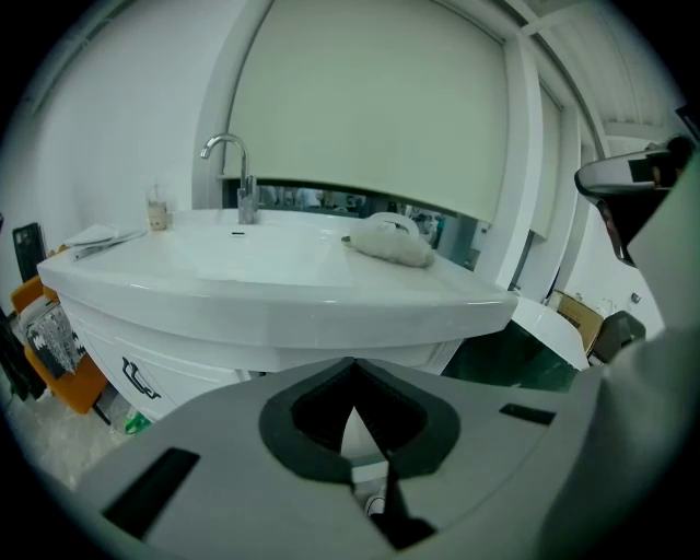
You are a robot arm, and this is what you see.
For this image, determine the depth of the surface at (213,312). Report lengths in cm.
10.4
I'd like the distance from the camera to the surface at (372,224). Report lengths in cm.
34.0
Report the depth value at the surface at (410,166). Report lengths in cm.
67.4
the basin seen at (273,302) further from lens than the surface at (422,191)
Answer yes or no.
no
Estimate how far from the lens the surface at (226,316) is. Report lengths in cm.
10.7
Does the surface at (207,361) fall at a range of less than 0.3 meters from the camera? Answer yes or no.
yes
